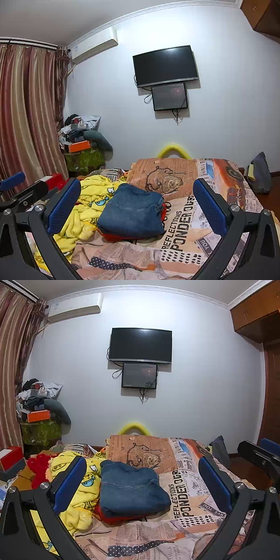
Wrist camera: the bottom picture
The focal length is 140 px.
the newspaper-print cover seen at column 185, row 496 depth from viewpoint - 455mm
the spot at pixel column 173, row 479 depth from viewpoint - 596mm
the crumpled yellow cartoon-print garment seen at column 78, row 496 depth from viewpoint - 414mm
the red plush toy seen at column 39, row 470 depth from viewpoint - 467mm
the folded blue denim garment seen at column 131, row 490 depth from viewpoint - 436mm
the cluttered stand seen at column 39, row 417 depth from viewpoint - 1129mm
